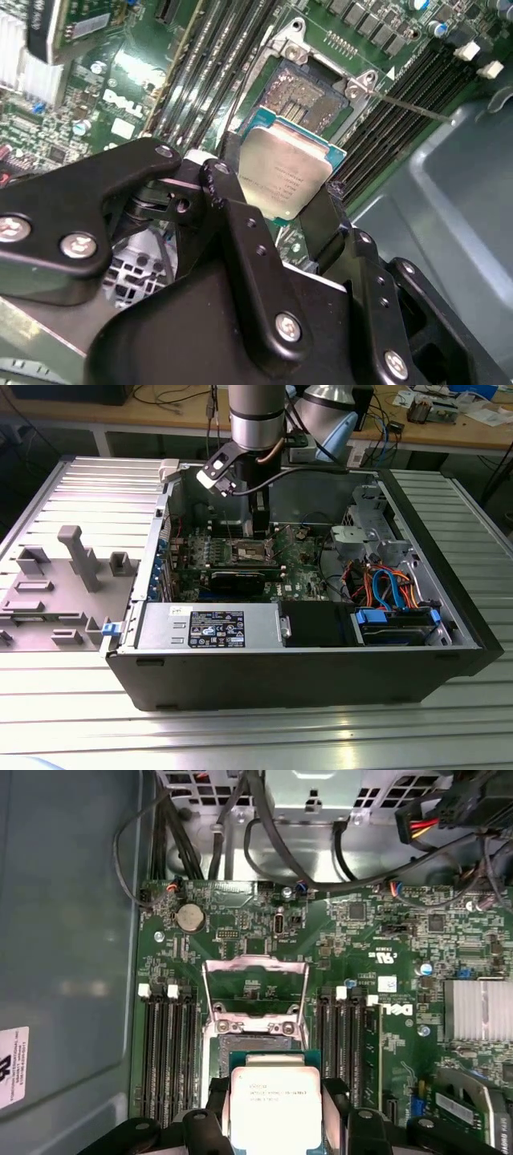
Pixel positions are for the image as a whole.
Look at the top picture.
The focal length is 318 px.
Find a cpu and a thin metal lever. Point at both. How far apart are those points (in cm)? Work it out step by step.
Cpu: at (285, 179), depth ≈ 14.7 cm
Thin metal lever: at (411, 107), depth ≈ 15.9 cm
Difference across the image ≈ 7.4 cm
Depth difference = 15.9 - 14.7 = 1.2 cm
Distance = sqrt(difference across the image^2 + depth difference^2) = sqrt(7.4^2 + 1.2^2) = 7.5 cm
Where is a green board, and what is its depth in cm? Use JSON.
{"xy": [138, 55], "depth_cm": 19.2}
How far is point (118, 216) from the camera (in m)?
0.091
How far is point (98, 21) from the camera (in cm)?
14.7
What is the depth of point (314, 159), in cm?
14.0
